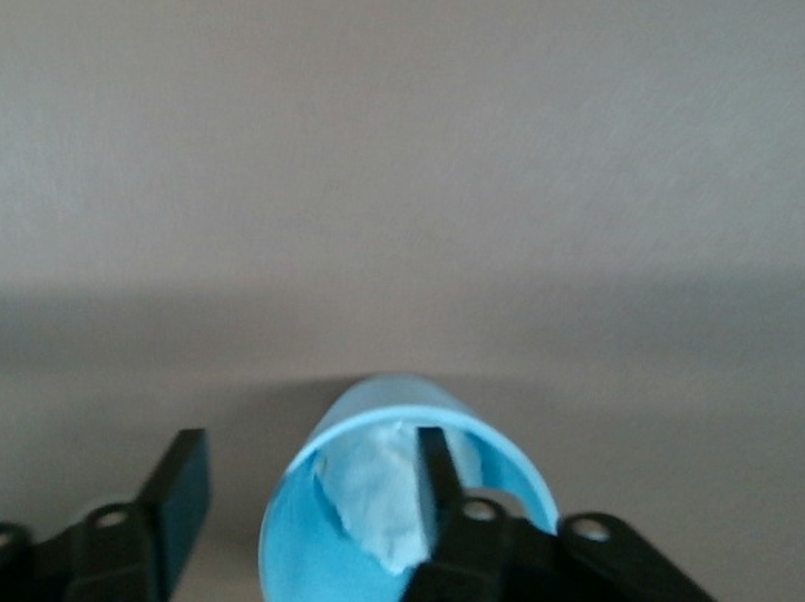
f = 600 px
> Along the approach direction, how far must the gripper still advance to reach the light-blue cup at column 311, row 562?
Around 1.8 cm to go.
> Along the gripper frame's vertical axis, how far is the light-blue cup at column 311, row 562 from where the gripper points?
It's 4.6 cm down in the gripper's frame.
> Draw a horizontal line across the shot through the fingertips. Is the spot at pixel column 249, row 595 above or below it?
In the shot, the spot at pixel column 249, row 595 is below the fingertips.
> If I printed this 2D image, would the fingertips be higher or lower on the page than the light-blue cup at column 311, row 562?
In the 2D image, the fingertips appear higher than the light-blue cup at column 311, row 562.
